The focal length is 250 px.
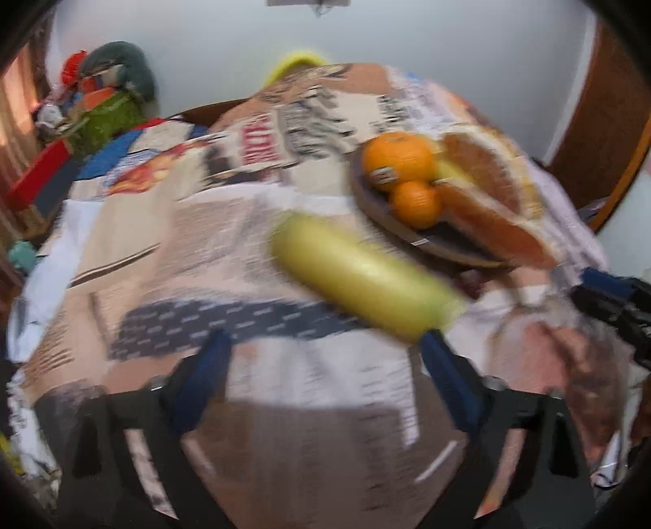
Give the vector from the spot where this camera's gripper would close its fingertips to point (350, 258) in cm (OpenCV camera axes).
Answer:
(1.3, -3.7, 0.1)

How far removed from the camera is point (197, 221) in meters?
0.178

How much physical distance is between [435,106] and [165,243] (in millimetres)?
549

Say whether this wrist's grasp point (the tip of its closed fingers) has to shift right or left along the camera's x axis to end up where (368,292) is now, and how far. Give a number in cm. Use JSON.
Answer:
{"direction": "right", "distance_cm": 2.2}

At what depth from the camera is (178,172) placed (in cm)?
22.4

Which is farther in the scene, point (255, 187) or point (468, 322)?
point (255, 187)

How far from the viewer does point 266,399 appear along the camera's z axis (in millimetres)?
106

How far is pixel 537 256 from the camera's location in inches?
4.63

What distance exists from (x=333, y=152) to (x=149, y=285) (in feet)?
0.699

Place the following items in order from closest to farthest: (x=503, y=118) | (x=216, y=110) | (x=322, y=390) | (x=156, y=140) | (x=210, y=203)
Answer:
(x=322, y=390), (x=210, y=203), (x=156, y=140), (x=216, y=110), (x=503, y=118)

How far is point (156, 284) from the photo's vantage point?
0.480 ft

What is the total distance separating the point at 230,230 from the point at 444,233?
0.524 ft

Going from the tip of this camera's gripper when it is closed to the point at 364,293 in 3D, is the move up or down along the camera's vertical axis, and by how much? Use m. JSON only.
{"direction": "up", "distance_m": 0.019}

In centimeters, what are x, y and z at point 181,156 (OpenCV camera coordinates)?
(-17.1, -12.6, 24.0)

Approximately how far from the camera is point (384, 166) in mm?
179

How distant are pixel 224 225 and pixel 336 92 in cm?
37.6

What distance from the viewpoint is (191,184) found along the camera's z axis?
209 millimetres

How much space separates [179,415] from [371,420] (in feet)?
0.281

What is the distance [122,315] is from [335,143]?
0.279 m

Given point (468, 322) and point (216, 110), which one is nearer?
point (468, 322)

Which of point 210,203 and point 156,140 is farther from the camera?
point 156,140

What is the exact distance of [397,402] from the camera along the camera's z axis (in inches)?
4.26

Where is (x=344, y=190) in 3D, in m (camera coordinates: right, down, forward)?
(0.015, -0.061, 0.205)

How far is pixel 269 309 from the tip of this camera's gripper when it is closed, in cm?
3.3

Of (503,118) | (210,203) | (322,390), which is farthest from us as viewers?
(503,118)

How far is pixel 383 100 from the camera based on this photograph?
1.274 ft

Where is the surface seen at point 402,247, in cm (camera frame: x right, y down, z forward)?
(5.5, -1.1, 17.6)
